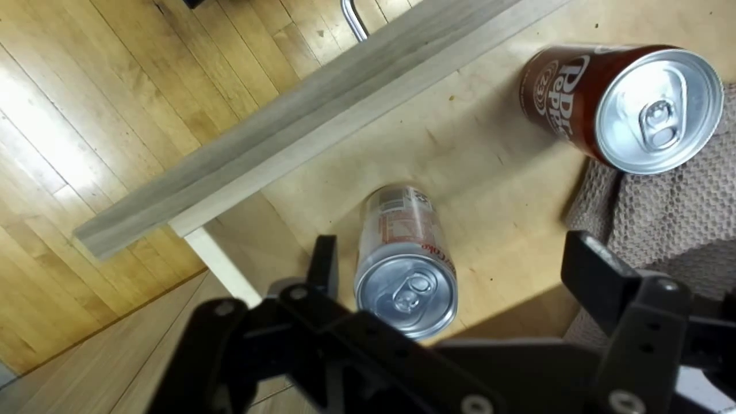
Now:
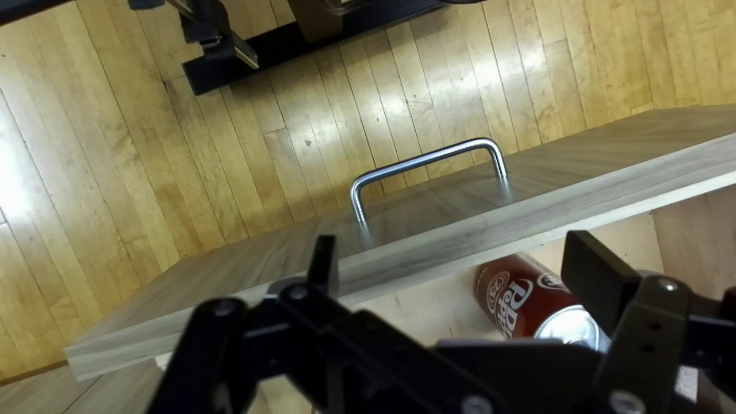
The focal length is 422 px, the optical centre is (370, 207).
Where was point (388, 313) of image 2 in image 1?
[424, 154]
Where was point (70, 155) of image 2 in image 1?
[97, 106]
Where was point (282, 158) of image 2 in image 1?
[297, 56]
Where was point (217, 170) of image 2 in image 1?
[237, 86]
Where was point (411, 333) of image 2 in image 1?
[455, 172]
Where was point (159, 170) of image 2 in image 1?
[182, 100]
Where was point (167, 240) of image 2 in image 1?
hidden
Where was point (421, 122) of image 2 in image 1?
out of view
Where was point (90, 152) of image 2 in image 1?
[114, 98]
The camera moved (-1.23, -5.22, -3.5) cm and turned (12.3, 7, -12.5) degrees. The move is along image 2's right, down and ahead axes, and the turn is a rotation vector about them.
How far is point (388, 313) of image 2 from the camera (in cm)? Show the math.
Same point in image 1: (424, 154)
Lens distortion: small
With the camera's turn undone = (424, 154) rotated by (-12.3, -7, 12.5) degrees = (373, 252)
Shift in y = 252 - 313 = -61 px
Pixels from centre = 252 - 207 = 45 px
Depth = (focal length · move down - pixels from centre · move ahead) / shift = (422 · (-5.22) - 45 · (-3.5)) / (-61) = (-2202.84 - (-157.5)) / (-61) = -2045.34 / (-61) = 33.5 cm
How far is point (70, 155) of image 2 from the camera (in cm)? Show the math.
Same point in image 1: (97, 106)
Lens distortion: small
With the camera's turn undone = (97, 106) rotated by (-12.3, -7, 12.5) degrees = (53, 129)
Shift in y = 129 - 155 = -26 px
Pixels from centre = 129 - 207 = -78 px
Depth = (focal length · move down - pixels from centre · move ahead) / shift = (422 · (-5.22) - (-78) · (-3.5)) / (-26) = (-2202.84 - 273) / (-26) = -2475.84 / (-26) = 95.2 cm
